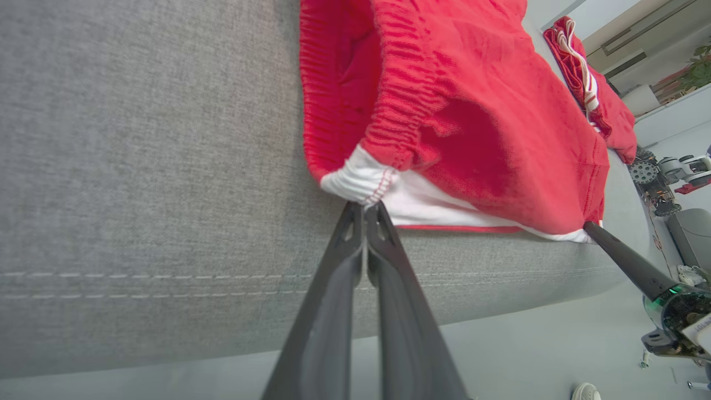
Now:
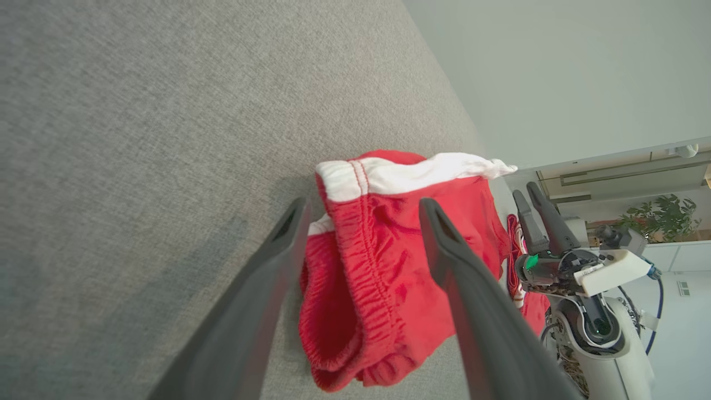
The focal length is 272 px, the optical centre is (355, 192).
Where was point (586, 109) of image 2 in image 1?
out of view
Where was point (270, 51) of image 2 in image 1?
out of view
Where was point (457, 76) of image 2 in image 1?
out of view
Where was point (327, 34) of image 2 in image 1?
out of view
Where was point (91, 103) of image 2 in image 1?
out of view
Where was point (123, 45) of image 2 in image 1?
out of view
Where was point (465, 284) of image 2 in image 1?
on the gripper
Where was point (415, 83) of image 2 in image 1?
out of view
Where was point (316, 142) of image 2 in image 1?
out of view
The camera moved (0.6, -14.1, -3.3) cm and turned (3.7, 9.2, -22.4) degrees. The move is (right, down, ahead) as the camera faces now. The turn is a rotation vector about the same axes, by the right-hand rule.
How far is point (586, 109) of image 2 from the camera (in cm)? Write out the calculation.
In image 1: out of view, so can't triangulate
Depth by eye ~ 65.9 cm
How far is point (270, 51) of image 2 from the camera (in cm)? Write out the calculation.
In image 1: out of view, so can't triangulate
Depth by eye ~ 14.2 cm
